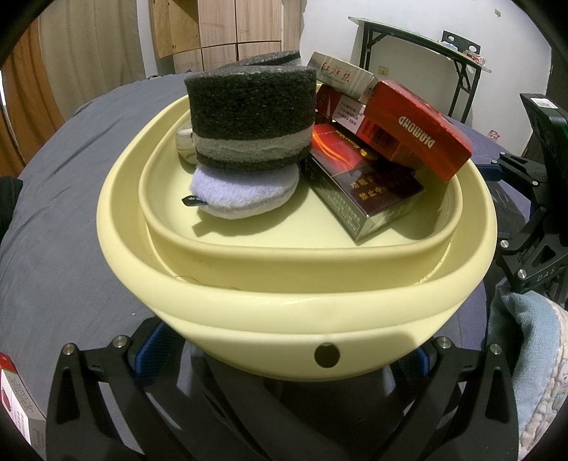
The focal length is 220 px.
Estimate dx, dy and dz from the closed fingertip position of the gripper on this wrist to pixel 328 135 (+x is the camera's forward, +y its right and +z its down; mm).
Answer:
(6, 32, -102)

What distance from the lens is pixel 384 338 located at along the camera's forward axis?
0.175ft

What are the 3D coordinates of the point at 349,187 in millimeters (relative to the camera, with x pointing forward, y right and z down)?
(109, 35, -23)

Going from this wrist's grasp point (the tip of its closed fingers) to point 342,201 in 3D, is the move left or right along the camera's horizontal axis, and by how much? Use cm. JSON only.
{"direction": "right", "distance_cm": 3.3}

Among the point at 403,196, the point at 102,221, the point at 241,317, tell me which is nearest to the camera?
the point at 241,317

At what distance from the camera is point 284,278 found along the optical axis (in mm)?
77

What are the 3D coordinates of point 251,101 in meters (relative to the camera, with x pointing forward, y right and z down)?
(0.071, -0.011, -0.049)

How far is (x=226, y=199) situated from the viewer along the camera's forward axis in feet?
0.33

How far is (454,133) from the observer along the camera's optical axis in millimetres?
64

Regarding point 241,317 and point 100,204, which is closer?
point 241,317

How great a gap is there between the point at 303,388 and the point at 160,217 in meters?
0.11

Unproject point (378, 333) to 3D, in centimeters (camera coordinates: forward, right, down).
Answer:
(5.3, 2.8, 2.9)

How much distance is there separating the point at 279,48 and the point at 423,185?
5.618 feet

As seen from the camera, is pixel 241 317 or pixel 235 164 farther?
pixel 235 164

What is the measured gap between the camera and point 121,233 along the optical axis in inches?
3.10

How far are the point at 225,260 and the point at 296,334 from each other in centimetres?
3.6

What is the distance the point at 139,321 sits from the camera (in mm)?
89

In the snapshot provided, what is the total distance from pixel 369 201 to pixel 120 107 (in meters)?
0.42

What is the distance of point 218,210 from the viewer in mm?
106

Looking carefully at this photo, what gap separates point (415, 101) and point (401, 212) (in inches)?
2.61

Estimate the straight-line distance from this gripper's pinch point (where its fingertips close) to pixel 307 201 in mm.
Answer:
56

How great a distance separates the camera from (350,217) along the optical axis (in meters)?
0.11

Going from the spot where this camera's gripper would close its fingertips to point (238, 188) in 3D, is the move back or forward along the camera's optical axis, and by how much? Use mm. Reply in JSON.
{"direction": "back", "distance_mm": 29}

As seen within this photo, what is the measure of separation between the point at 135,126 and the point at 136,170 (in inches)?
6.60

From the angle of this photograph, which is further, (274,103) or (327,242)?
(327,242)

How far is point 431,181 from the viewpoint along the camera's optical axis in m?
0.12

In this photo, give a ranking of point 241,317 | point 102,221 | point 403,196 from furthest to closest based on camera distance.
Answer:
1. point 403,196
2. point 102,221
3. point 241,317
